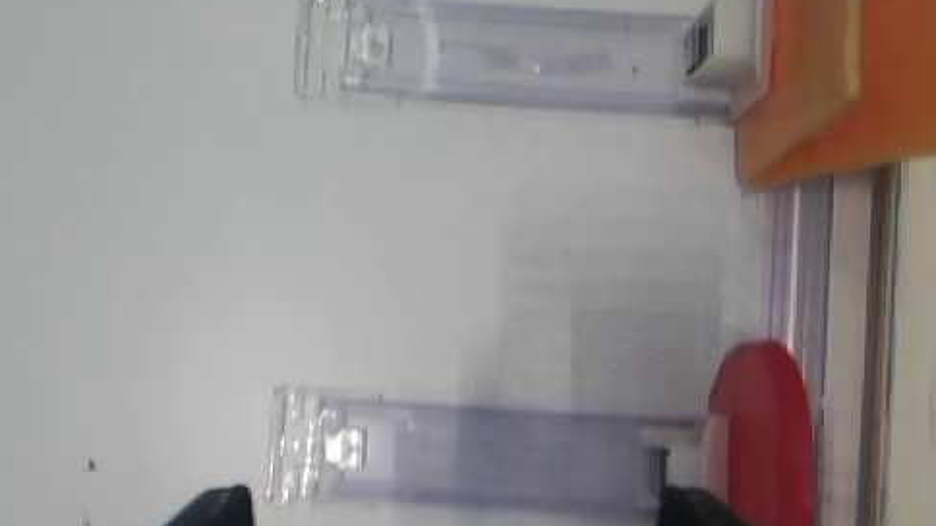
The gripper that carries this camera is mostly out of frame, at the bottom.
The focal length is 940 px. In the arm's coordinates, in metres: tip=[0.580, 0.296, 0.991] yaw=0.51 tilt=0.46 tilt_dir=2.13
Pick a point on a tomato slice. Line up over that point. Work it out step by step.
Tomato slice: at (766, 445)
Where the gripper would land: (459, 434)
Offset right in the picture ~ 0.085 m
Offset up in the picture ~ 0.001 m
Picture right, in the arm's axes = (cos(yaw), sin(yaw)) = (cos(0.51), sin(0.51)) = (0.873, 0.488)
Picture up, in the arm's axes = (-sin(yaw), cos(yaw)) = (-0.488, 0.873)
Move = offset right * picture right + offset up * picture up = 0.085 * (0.873, 0.488) + 0.001 * (-0.488, 0.873) = (0.074, 0.042) m
New position = tip + move = (0.580, 0.296) + (0.074, 0.042) = (0.654, 0.338) m
Length of the move = sqrt(0.074**2 + 0.042**2) = 0.085 m
Lined up before moving (within 0.02 m)? 0.085 >= 0.02, so no
